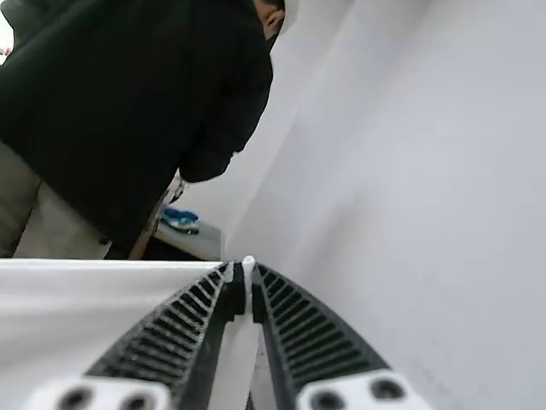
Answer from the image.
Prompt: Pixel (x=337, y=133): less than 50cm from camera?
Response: no

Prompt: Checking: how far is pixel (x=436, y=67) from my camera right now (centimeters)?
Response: 75.5cm

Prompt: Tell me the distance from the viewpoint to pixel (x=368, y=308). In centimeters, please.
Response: 62.9cm

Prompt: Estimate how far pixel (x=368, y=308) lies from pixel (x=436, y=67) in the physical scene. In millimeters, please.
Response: 480mm

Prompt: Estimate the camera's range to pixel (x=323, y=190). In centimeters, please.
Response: 94.7cm

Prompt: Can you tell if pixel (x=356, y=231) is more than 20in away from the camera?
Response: yes

